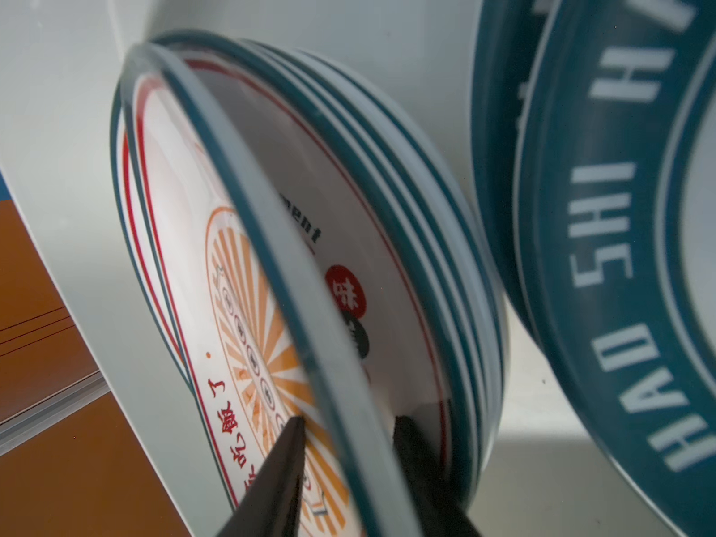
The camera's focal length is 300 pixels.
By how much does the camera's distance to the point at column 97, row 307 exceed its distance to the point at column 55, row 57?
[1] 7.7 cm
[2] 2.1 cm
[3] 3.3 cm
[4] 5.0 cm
[1]
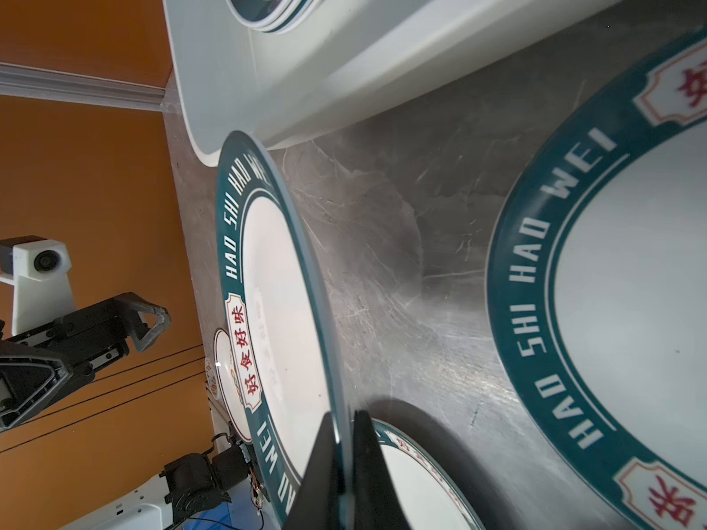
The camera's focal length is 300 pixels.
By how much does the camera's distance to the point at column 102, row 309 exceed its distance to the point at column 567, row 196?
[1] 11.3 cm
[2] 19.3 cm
[2]
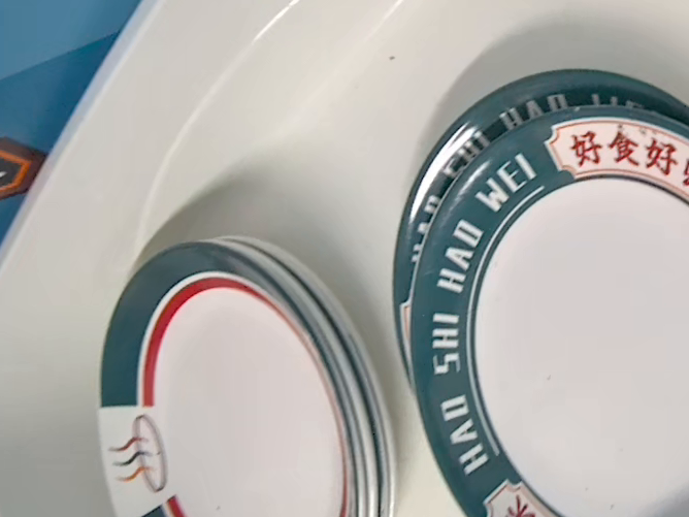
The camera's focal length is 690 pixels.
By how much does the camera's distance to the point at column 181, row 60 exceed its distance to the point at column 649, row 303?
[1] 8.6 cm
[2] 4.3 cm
[1]
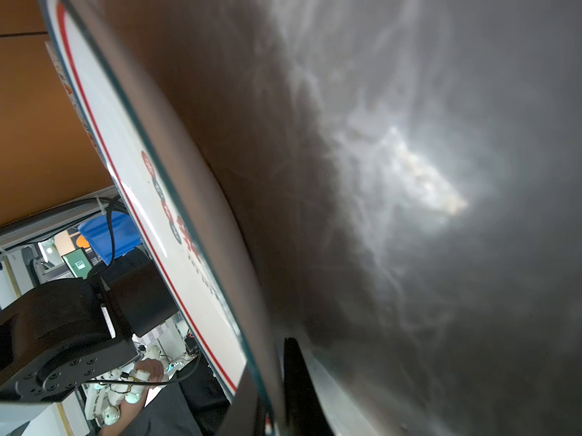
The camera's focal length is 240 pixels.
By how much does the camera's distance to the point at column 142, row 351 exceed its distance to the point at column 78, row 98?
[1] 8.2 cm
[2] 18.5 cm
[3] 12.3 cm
[3]
